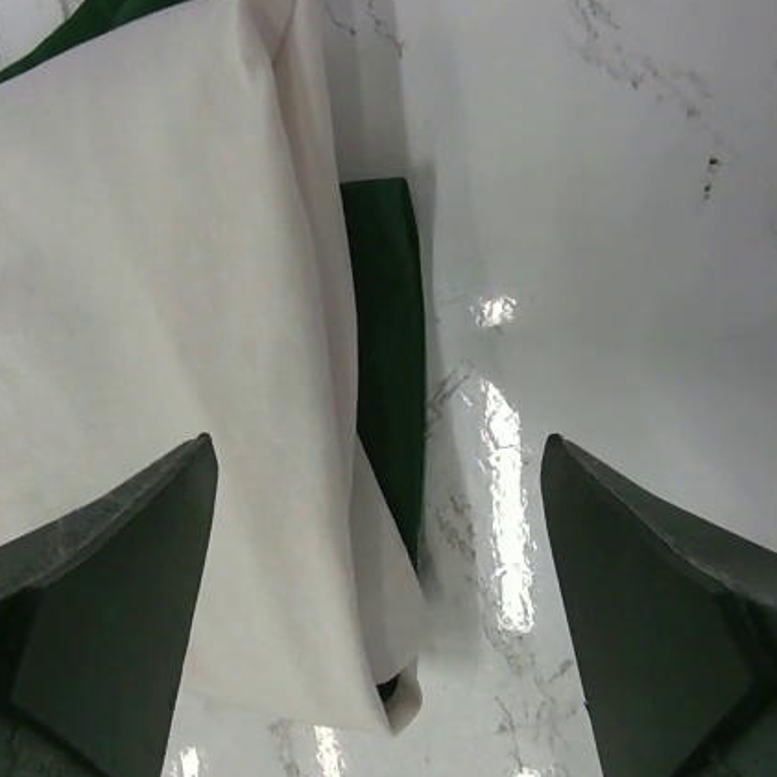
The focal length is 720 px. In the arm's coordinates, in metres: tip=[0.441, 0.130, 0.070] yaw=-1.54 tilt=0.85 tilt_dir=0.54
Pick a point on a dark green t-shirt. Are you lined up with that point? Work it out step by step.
Dark green t-shirt: at (386, 320)
Going straight down, the gripper lands at: (478, 407)
Error right in the picture ≈ -0.024 m
Error up in the picture ≈ 0.024 m
Picture right, in the arm's axes = (cos(yaw), sin(yaw)) = (cos(-1.54), sin(-1.54)) = (0.031, -1.000)
Picture up, in the arm's axes = (-sin(yaw), cos(yaw)) = (1.000, 0.031)
Move = error right · picture right + error up · picture up = -0.024 · (0.031, -1.000) + 0.024 · (1.000, 0.031) = (0.023, 0.025) m
Target = tip + move = (0.441, 0.130) + (0.023, 0.025) = (0.464, 0.155) m
Length of the move = √(0.023² + 0.025²) = 0.034 m
Lined up (within 0.02 m)? 0.034 ≥ 0.02, so no
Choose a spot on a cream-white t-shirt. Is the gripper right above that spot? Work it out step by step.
Cream-white t-shirt: at (58, 264)
Going straight down, the gripper lands at: (478, 407)
Error right in the picture ≈ -0.125 m
Error up in the picture ≈ 0.039 m
Picture right, in the arm's axes = (cos(yaw), sin(yaw)) = (cos(-1.54), sin(-1.54)) = (0.031, -1.000)
Picture up, in the arm's axes = (-sin(yaw), cos(yaw)) = (1.000, 0.031)
Move = error right · picture right + error up · picture up = -0.125 · (0.031, -1.000) + 0.039 · (1.000, 0.031) = (0.035, 0.126) m
Target = tip + move = (0.441, 0.130) + (0.035, 0.126) = (0.476, 0.256) m
Length of the move = √(0.035² + 0.126²) = 0.131 m
Lined up (within 0.02 m)? 0.131 ≥ 0.02, so no
